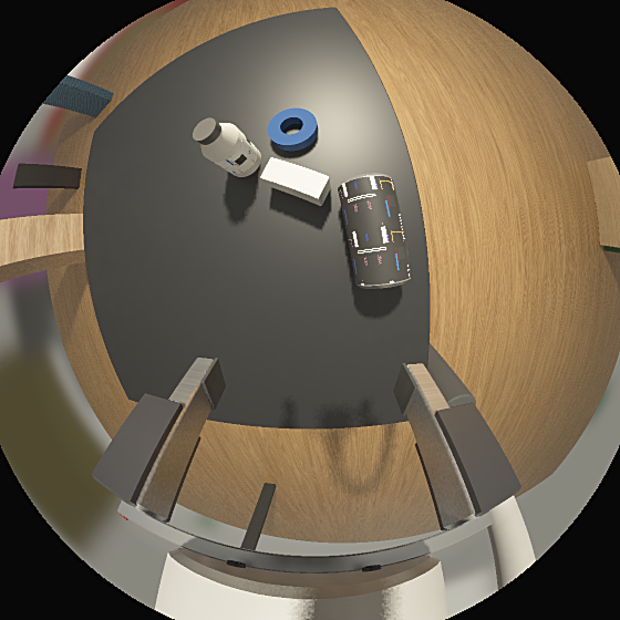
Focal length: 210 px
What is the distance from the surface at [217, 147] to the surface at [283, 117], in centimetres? 12
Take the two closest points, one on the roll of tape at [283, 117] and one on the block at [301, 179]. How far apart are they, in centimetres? 3
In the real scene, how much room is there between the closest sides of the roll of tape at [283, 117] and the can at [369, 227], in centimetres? 9
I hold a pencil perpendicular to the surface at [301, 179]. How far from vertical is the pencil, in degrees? 0
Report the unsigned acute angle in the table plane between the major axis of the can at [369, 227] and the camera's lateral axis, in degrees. 79
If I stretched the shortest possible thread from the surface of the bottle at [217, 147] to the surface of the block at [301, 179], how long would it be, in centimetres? 3
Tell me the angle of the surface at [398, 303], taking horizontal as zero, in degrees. 0
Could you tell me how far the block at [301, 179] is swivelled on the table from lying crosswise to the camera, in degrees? 25
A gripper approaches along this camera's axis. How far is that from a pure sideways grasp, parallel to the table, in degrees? 72
